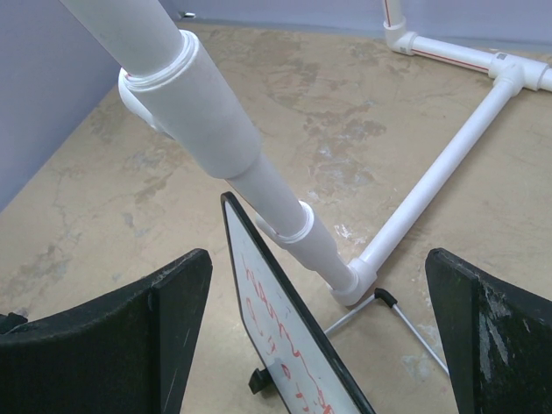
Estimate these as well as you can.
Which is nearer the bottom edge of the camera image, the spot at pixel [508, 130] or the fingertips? the fingertips
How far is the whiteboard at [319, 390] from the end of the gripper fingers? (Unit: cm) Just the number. 11.9
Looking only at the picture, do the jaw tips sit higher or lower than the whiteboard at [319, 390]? higher
